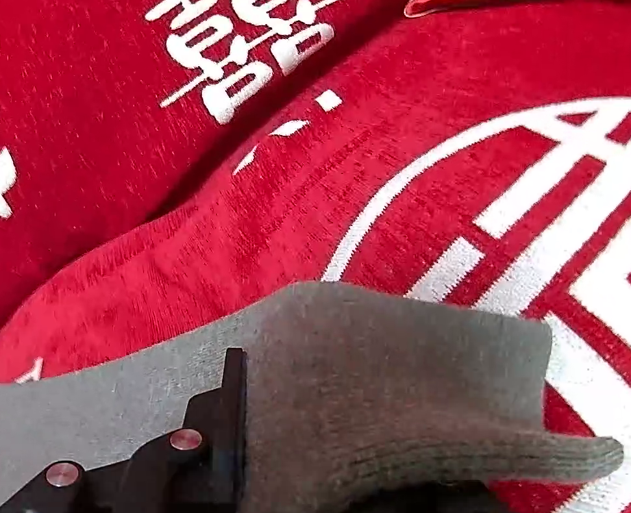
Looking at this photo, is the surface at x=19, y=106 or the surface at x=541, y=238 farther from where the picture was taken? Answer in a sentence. Between the surface at x=19, y=106 and the surface at x=541, y=238, the more distant from the lens is the surface at x=19, y=106.
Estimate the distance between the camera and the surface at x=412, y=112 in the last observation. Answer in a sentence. The photo places the surface at x=412, y=112 in the last observation at a depth of 24.2cm.
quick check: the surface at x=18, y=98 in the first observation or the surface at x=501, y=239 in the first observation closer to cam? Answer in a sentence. Of the surface at x=18, y=98 in the first observation and the surface at x=501, y=239 in the first observation, nearest the camera position is the surface at x=501, y=239 in the first observation.
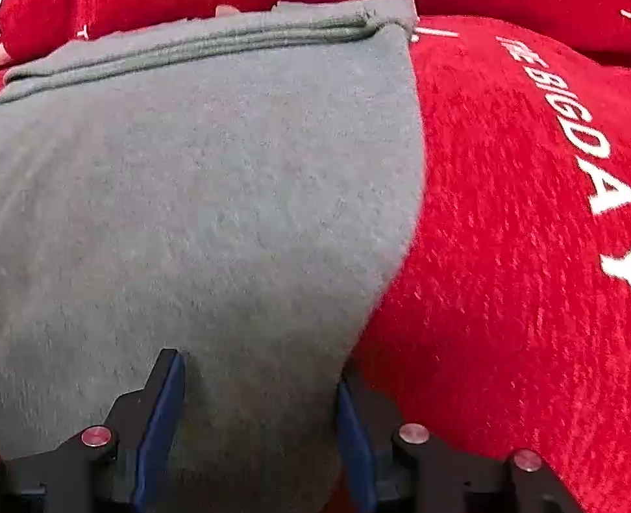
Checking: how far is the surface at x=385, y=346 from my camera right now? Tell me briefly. The camera depth at the surface at x=385, y=346 is 12.0cm.
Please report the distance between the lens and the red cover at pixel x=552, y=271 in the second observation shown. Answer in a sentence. The red cover at pixel x=552, y=271 in the second observation shown sits 12.9cm from the camera.
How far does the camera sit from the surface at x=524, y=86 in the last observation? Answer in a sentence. The surface at x=524, y=86 in the last observation has a depth from the camera of 22.1cm.
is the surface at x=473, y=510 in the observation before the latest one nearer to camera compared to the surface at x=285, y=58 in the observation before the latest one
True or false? true
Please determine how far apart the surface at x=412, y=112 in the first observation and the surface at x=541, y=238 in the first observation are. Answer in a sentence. The segment joining the surface at x=412, y=112 in the first observation and the surface at x=541, y=238 in the first observation has a length of 13.4cm.
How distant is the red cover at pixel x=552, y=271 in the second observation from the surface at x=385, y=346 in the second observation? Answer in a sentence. From the surface at x=385, y=346 in the second observation to the red cover at pixel x=552, y=271 in the second observation it is 7.1cm.
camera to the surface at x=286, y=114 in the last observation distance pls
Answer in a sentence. The surface at x=286, y=114 in the last observation is at a depth of 18.3cm.
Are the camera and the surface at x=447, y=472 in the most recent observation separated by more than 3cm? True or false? true
